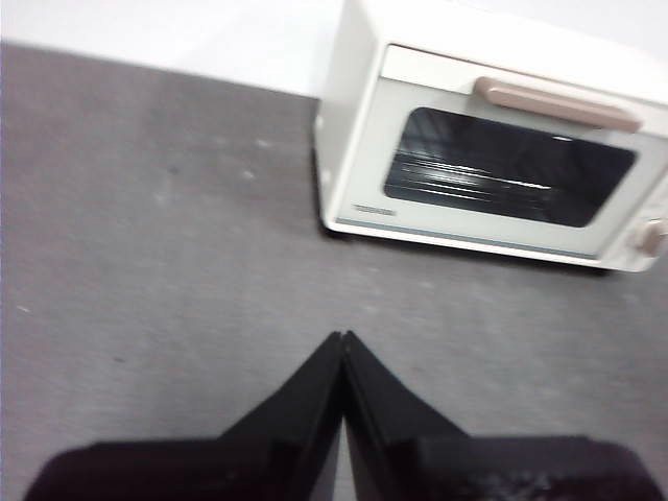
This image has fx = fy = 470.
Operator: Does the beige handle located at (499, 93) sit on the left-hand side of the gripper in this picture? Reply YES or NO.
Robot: NO.
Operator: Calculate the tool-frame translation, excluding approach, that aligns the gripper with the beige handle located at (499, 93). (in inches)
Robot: Move the gripper 4.4 in to the right and 2.3 in up.
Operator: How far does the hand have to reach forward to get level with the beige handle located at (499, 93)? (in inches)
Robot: About 10.2 in along the axis.
